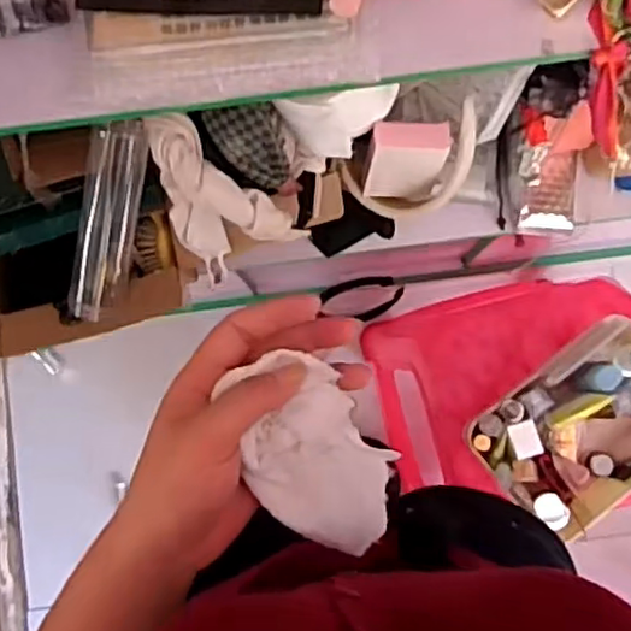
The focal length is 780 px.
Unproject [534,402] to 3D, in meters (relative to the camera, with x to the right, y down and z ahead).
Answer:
(0.248, 0.099, 0.885)

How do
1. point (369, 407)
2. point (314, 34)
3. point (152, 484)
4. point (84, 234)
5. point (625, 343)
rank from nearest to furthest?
1. point (152, 484)
2. point (314, 34)
3. point (84, 234)
4. point (625, 343)
5. point (369, 407)

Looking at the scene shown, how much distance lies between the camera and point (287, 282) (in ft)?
4.460

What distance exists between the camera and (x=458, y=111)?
2.455ft

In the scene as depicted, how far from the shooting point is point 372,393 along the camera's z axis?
1362 millimetres

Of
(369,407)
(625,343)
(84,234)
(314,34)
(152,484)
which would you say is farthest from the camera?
(369,407)

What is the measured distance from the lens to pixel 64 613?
360 mm

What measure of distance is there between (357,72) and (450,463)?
59.2cm

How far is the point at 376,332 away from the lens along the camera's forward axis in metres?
1.419

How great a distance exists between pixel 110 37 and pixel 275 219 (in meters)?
0.202

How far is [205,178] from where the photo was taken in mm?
648

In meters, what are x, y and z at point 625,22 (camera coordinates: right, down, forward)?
(0.223, -0.211, 0.560)

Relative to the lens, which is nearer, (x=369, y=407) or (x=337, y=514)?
(x=337, y=514)

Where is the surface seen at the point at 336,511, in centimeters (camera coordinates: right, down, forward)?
(1.0, 9.5, 37.9)

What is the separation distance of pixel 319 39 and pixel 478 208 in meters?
0.361

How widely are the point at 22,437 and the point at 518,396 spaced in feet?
3.168

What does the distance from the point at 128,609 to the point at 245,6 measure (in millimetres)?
400

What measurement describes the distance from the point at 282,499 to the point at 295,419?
42mm

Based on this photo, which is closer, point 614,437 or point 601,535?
point 614,437

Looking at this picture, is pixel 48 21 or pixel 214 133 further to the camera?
pixel 214 133

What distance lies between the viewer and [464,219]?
2.824ft

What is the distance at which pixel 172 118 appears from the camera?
2.141 feet

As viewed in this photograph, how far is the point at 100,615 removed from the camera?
1.168ft
